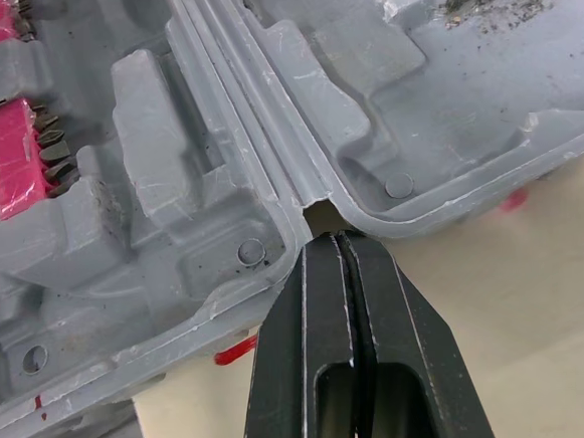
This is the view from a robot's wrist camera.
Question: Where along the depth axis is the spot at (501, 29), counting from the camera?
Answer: 0.123 metres from the camera.

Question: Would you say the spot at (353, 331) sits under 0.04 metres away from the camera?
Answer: no

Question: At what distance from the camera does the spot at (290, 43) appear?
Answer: 0.125 metres, roughly.

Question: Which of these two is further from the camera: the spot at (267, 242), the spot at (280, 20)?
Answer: The spot at (280, 20) is the farther one.

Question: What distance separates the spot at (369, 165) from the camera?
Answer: Roughly 0.113 metres.

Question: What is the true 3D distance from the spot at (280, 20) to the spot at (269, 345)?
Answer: Straight line: 0.123 metres.

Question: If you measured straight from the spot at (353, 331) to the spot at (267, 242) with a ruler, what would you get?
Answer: Straight line: 0.055 metres.

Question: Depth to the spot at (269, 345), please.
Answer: I'd estimate 0.062 metres.

